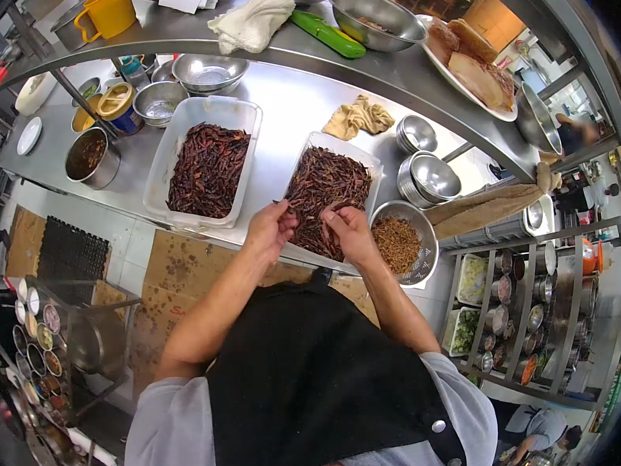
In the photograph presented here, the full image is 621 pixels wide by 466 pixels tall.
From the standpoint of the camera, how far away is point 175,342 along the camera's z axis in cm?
33.8

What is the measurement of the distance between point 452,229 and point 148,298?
1.782m

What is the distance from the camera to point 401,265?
710 mm

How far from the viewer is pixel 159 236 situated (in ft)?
4.811

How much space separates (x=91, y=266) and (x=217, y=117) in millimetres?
1770

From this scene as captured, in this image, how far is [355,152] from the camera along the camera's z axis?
734 millimetres

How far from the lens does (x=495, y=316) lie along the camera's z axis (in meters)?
1.126

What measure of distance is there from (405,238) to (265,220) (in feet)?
1.561

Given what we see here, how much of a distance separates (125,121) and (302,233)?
2.318ft

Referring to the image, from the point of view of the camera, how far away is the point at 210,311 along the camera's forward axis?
1.223 ft

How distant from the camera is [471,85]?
0.252 m

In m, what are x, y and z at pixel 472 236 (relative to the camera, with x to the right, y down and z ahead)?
(1.130, 0.023, 1.420)

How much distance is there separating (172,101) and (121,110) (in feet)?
0.602

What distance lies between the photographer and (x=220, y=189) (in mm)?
590

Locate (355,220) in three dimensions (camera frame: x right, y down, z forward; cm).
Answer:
(8.3, -2.2, 44.7)

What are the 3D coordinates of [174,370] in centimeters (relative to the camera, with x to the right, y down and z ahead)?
(-23.4, 24.2, 32.6)

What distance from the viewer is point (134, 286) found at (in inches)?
53.80

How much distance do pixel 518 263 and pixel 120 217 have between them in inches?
111.48
